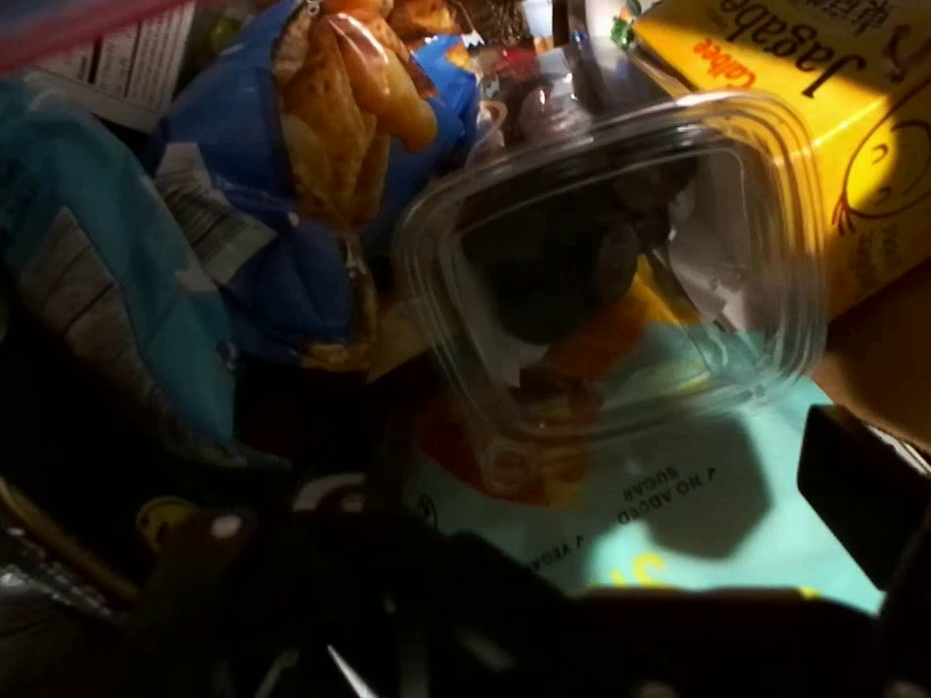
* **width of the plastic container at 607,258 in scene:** 129 mm
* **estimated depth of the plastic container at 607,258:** 267 mm
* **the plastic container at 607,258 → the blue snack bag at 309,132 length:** 115 mm
